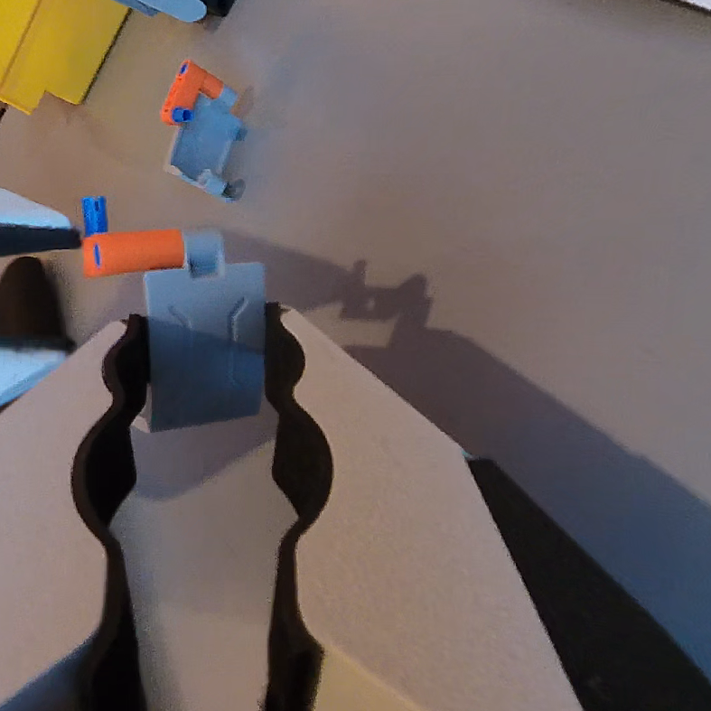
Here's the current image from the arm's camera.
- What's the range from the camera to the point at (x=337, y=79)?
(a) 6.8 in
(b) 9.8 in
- (b) 9.8 in
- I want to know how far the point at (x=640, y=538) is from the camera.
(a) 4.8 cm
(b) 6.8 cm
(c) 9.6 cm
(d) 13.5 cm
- (d) 13.5 cm
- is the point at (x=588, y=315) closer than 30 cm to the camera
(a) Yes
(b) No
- (a) Yes
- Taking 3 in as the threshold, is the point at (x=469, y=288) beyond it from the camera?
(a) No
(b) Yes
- (b) Yes
